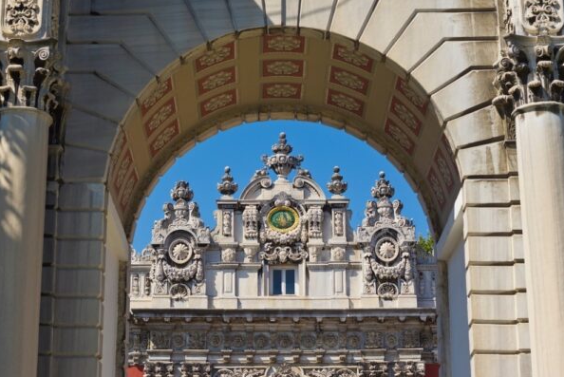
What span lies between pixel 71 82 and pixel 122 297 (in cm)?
441

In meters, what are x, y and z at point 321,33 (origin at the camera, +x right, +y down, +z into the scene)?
(0.56, -2.21, 16.39)

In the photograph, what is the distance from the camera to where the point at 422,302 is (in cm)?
4959

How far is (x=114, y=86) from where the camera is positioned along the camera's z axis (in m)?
16.0

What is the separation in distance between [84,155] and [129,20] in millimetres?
2064

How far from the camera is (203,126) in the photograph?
20172mm

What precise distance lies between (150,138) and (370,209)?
32586mm

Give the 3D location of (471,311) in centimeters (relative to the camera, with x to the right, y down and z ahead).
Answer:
(249, 162, 1509)

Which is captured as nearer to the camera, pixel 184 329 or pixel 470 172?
pixel 470 172

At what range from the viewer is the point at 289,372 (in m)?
48.8

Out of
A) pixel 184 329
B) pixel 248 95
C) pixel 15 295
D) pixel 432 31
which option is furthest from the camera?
pixel 184 329

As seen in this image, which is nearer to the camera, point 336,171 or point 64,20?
point 64,20

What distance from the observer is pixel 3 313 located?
13547 mm

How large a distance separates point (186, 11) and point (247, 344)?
34.1m

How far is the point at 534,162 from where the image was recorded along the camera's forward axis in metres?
14.3

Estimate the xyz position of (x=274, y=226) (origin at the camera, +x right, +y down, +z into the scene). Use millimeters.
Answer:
(-314, 1676, 50594)

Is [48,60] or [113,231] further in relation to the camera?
[113,231]

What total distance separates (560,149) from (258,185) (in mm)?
37121

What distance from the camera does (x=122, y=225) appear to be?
1848 centimetres

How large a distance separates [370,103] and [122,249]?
475cm

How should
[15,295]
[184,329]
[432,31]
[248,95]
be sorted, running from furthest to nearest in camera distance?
[184,329]
[248,95]
[432,31]
[15,295]

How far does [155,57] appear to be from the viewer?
633 inches

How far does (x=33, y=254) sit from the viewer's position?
45.9 ft
